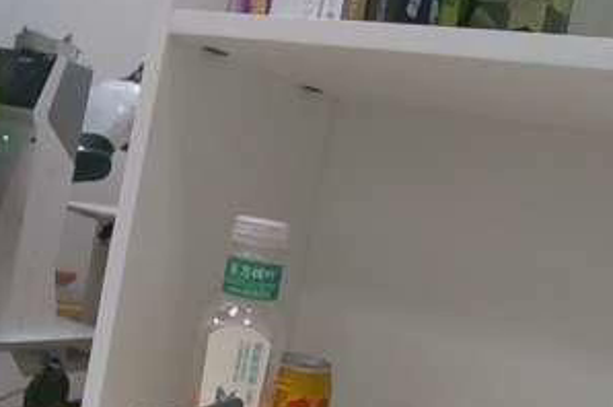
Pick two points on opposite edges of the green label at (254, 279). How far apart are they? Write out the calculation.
Real span ≈ 4.1 cm
Opposite edges: (224, 274), (281, 285)
Span in the image = √((281 - 224)² + (285 - 274)²) = 58 px
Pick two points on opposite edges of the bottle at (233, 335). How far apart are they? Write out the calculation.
Real span ≈ 5.6 cm
Opposite edges: (205, 332), (283, 342)
Span in the image = √((283 - 205)² + (342 - 332)²) = 79 px
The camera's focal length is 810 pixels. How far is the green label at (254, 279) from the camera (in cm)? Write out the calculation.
Distance = focal length × real span / span in the image = 810 × 4.1 / 58 = 57.3 cm
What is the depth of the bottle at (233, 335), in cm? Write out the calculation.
Distance = focal length × real span / span in the image = 810 × 5.6 / 79 = 57.4 cm
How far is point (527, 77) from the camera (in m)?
0.515
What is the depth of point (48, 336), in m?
2.838
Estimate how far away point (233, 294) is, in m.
0.581
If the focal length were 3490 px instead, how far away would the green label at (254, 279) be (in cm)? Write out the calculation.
Distance = focal length × real span / span in the image = 3490 × 4.1 / 58 = 246.7 cm
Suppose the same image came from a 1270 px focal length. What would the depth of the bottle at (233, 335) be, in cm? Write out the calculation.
Distance = focal length × real span / span in the image = 1270 × 5.6 / 79 = 90.0 cm
